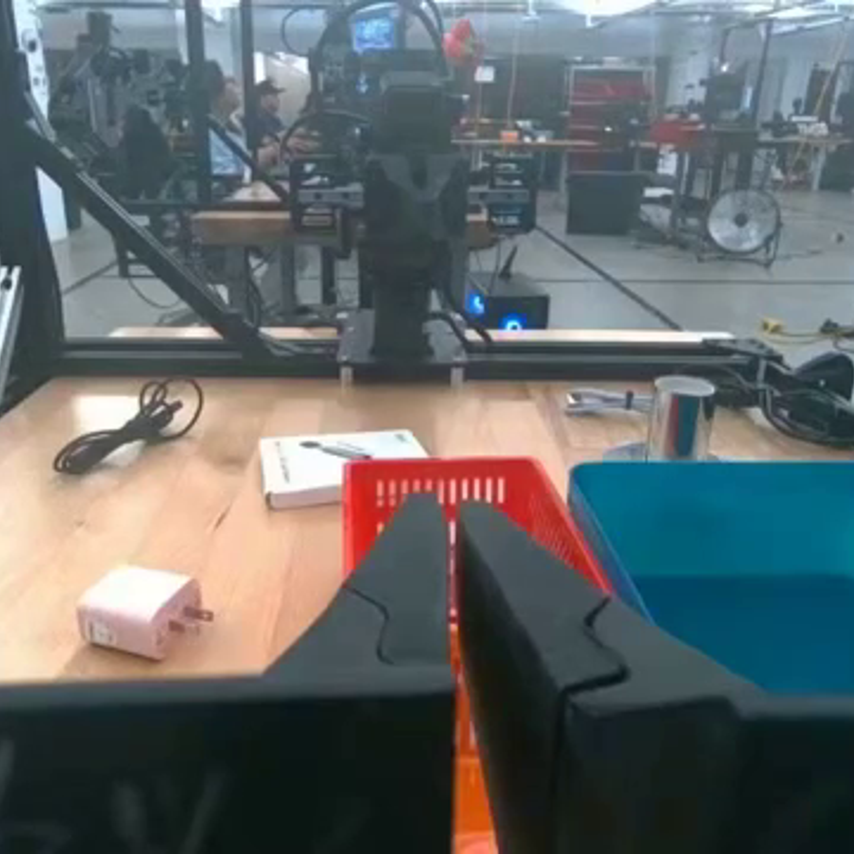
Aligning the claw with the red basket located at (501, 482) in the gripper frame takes 5.3 cm to the right and 13.4 cm down.
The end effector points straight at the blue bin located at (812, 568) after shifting 22.9 cm to the right and 17.4 cm down.
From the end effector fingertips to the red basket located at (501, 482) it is 34.8 cm.
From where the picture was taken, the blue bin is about 43.7 cm away.
